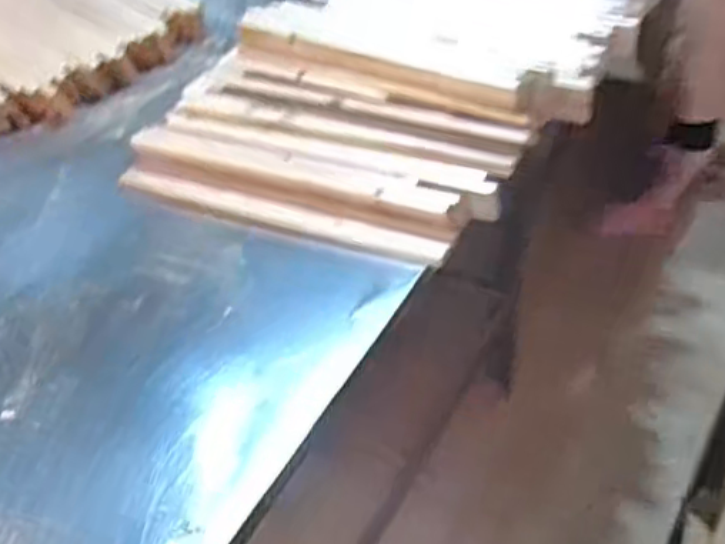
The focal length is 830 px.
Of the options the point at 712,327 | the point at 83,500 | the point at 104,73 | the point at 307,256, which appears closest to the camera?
the point at 83,500

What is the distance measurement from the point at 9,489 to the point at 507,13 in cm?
104.1

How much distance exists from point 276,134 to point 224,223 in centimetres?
15.2

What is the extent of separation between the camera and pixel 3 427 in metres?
0.883

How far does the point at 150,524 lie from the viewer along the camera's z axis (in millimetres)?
780

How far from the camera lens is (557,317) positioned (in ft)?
6.441

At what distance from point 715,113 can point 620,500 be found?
2.783 ft

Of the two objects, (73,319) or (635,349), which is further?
(635,349)

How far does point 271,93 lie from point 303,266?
1.025 ft

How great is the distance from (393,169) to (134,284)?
0.358 metres

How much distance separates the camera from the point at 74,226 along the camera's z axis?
1.143 meters

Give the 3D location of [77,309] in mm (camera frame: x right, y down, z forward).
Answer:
(-344, 45, 1022)

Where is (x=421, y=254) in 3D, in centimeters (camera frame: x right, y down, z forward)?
(7.3, -2.1, 101.8)

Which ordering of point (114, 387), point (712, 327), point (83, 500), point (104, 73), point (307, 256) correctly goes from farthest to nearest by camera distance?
point (712, 327)
point (104, 73)
point (307, 256)
point (114, 387)
point (83, 500)

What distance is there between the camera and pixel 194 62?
4.764 feet

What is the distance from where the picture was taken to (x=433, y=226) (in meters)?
1.032

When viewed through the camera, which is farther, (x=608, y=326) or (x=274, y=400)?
(x=608, y=326)

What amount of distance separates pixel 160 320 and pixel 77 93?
1.816ft

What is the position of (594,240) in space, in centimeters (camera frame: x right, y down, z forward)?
(54.6, -7.4, 194.3)

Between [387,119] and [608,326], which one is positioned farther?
[608,326]

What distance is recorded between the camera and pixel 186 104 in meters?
1.225

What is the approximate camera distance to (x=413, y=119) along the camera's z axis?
1.112 meters

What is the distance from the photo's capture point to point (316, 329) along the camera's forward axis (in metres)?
0.956
